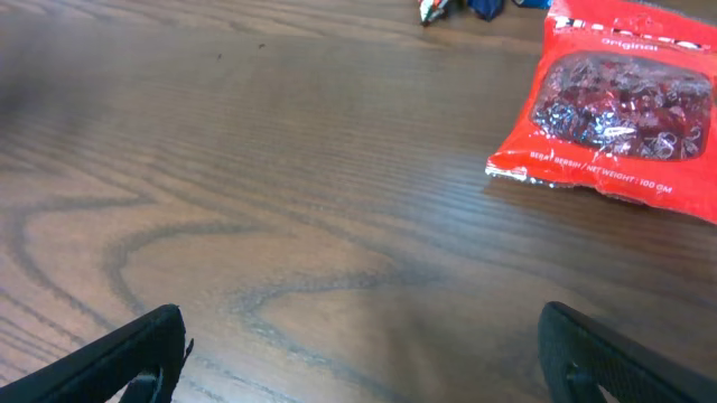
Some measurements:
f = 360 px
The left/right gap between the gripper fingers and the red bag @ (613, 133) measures 12.9 centimetres right.
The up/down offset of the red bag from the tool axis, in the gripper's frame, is 2.6 centimetres up.
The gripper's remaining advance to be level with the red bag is 10.7 centimetres.
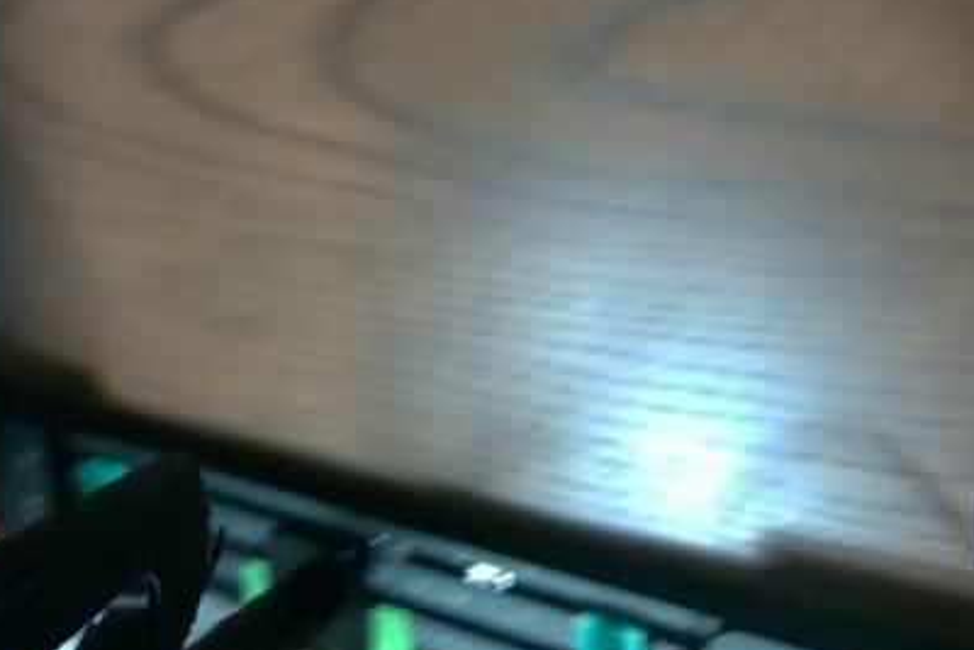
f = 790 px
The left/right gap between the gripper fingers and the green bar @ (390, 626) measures 7.2 centimetres left.
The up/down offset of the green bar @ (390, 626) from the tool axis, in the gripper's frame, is 18.6 centimetres down.
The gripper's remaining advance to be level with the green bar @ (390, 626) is 13.2 centimetres.
